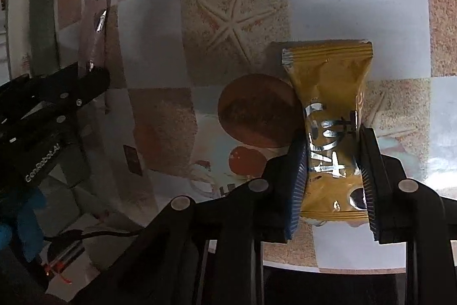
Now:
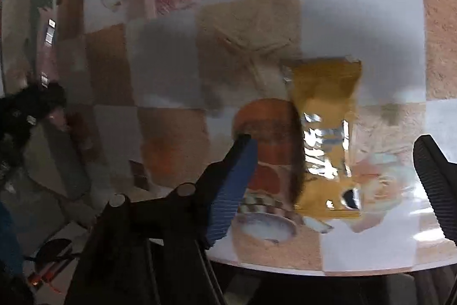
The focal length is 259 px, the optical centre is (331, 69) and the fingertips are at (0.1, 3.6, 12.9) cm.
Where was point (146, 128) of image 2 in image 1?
[137, 110]
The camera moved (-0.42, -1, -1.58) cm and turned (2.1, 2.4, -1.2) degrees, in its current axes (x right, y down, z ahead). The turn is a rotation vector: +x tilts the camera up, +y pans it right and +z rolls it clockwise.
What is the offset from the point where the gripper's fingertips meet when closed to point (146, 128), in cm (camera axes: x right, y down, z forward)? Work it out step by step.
In image 1: (137, 110)
Lens distortion: too large to triangulate
Depth by eye: about 14.1 cm
Right of the camera: about -12.7 cm
Down from the camera: about 4.0 cm
Offset = (right, down, depth) - fingertips = (-12.7, 4.0, 14.1) - (0.1, 3.6, 12.9) = (-12.8, 0.4, 1.2) cm
Is that point where the fingertips would close? no
